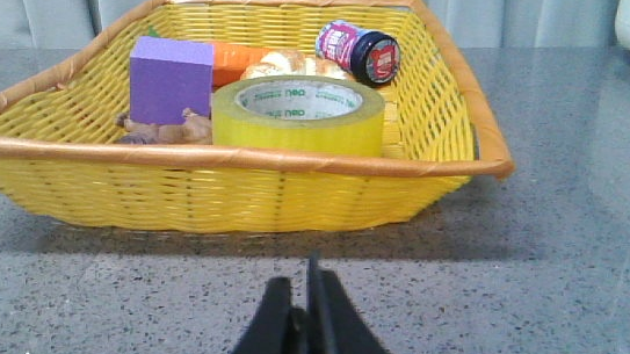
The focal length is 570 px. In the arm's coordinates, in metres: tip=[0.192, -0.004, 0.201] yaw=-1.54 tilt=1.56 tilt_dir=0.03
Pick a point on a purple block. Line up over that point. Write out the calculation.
Purple block: at (169, 70)
Where the gripper would land: below the image
Gap right in the image ≈ -0.097 m
Gap up in the image ≈ 0.317 m
Image right, in the arm's axes = (cos(yaw), sin(yaw)) = (cos(-1.54), sin(-1.54)) = (0.031, -1.000)
Image up, in the arm's axes = (-sin(yaw), cos(yaw)) = (1.000, 0.031)
Move = gap right × image right + gap up × image up = -0.097 × (0.031, -1.000) + 0.317 × (1.000, 0.031) = (0.314, 0.107) m
New position = tip + move = (0.192, -0.004) + (0.314, 0.107) = (0.506, 0.103) m
Length of the move = √(0.314² + 0.107²) = 0.332 m
Already lined up (within 0.02 m)? 0.332 ≥ 0.02, so no
